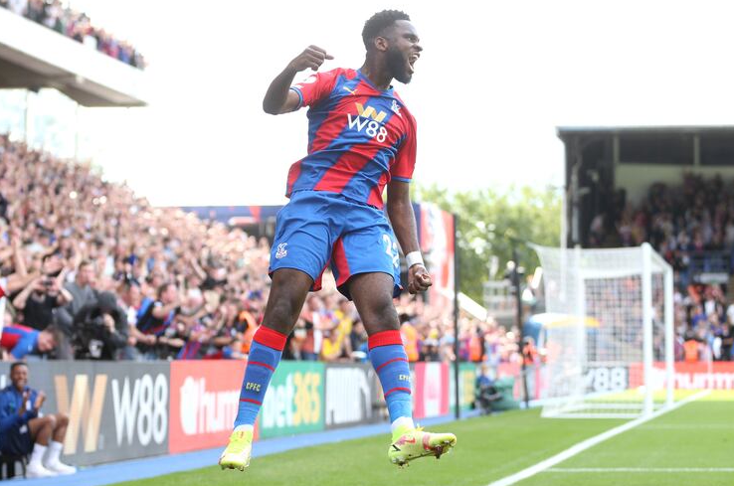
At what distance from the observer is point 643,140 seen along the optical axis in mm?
44866

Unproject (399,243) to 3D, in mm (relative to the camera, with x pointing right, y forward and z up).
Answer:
(169, 7224, 0)

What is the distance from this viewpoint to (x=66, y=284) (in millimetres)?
14762

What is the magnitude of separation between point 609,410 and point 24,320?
13.9m

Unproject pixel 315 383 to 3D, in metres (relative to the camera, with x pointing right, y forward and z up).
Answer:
(-0.71, 19.12, -1.94)

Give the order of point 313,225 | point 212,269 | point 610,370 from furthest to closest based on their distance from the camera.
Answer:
point 610,370, point 212,269, point 313,225

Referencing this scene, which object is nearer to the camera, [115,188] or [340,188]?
[340,188]

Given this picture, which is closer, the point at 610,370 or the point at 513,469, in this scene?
the point at 513,469

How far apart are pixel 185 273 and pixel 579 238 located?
814 inches

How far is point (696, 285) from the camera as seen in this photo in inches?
1659

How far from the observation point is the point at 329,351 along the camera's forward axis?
2099cm

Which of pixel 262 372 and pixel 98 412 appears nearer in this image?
pixel 262 372

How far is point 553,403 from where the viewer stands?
2430cm

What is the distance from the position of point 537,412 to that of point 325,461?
12763 millimetres

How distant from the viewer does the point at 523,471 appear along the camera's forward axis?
1162cm

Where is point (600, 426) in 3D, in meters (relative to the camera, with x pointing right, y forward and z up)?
(3.29, 19.58, -2.60)

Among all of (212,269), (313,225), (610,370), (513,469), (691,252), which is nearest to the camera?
(313,225)

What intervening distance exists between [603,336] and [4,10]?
511 inches

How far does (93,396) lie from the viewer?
13.2 meters

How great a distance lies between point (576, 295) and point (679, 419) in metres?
5.13

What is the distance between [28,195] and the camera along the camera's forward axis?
21.6 meters

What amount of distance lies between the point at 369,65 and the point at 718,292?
3550cm

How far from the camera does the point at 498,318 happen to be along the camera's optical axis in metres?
79.4
